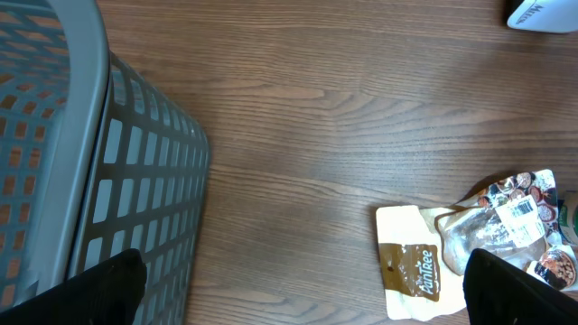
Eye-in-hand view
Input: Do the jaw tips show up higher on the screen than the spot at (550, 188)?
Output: no
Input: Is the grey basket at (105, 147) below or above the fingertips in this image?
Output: above
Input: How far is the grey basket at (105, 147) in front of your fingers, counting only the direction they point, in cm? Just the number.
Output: 8.0
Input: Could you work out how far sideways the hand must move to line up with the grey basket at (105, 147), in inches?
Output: 4.1 left
